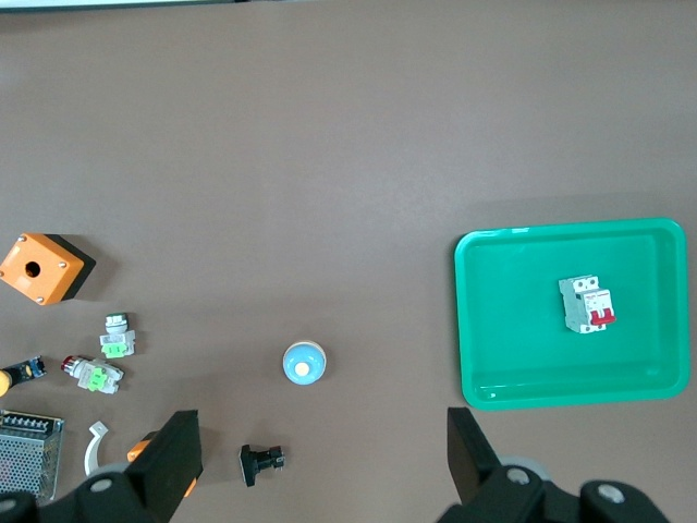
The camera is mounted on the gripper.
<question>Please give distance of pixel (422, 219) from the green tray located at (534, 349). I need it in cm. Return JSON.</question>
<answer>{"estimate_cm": 25.8}</answer>
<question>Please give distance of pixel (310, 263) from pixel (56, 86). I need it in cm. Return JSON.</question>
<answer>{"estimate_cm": 45.7}</answer>
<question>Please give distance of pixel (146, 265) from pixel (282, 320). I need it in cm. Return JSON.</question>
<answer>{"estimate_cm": 22.1}</answer>
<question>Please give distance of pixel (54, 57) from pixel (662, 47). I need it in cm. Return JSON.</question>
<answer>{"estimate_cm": 88.9}</answer>
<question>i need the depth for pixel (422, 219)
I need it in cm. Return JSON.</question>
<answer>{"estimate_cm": 62.4}</answer>
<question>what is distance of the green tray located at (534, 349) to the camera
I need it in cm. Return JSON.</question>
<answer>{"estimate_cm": 63.2}</answer>
